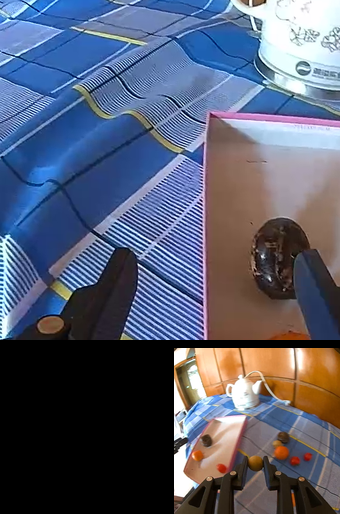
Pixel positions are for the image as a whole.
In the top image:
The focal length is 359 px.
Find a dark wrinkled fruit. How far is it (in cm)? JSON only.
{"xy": [277, 259], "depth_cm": 18.6}
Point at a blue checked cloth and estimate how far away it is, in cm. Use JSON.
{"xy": [32, 129], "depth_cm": 28.6}
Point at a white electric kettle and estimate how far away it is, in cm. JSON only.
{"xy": [323, 28], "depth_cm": 35.3}
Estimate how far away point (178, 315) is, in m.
0.192
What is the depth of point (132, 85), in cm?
37.1
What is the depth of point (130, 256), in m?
0.110
